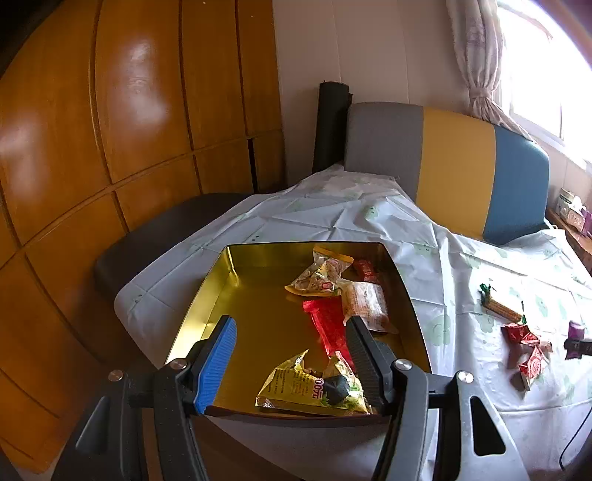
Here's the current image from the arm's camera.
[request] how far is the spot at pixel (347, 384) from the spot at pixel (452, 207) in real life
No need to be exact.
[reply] 100 cm
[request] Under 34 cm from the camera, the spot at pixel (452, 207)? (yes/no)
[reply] No
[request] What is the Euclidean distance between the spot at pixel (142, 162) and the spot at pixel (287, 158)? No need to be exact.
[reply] 105 cm
